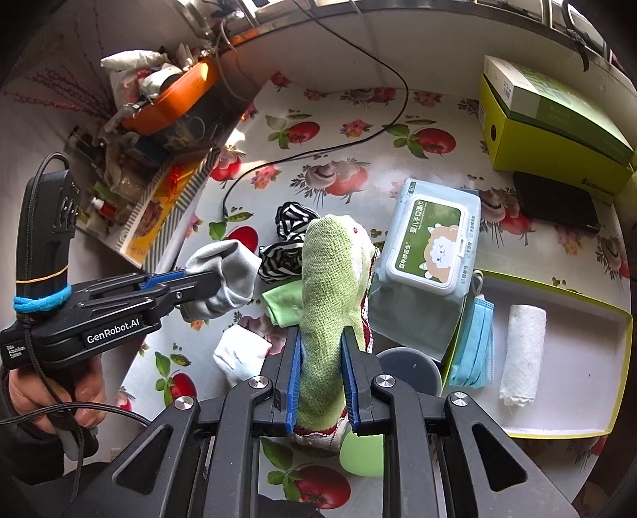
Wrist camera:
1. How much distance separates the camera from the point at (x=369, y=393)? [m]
~0.075m
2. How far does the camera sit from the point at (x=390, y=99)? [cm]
~38.9cm
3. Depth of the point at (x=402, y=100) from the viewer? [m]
~0.379m
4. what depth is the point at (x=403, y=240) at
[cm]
~21.1cm
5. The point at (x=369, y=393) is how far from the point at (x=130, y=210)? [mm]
~791mm
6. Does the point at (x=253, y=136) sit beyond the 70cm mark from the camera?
nope
